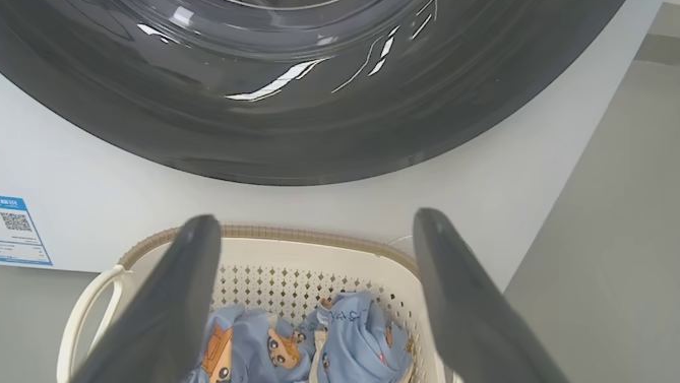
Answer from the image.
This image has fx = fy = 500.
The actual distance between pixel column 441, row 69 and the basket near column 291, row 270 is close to 26.2 centimetres.
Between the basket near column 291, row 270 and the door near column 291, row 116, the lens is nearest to the door.
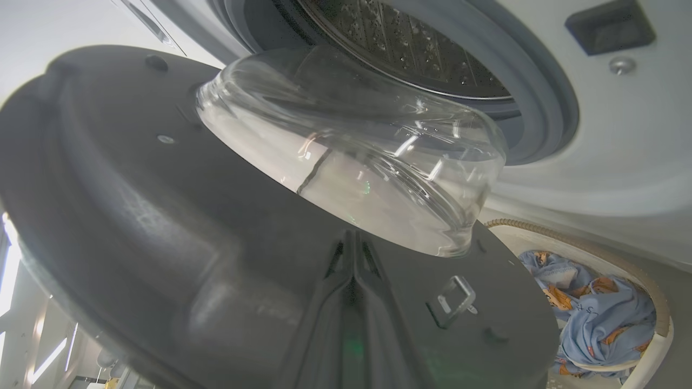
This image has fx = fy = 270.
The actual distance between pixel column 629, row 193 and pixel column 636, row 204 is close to 2.2 centimetres.
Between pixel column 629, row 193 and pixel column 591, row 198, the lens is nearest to pixel column 629, row 193.
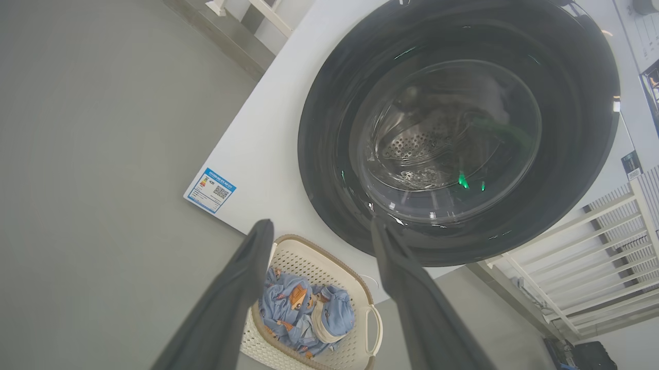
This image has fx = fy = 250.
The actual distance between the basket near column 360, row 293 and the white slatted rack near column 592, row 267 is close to 194.4 centimetres.
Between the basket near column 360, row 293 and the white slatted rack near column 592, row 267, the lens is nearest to the basket.
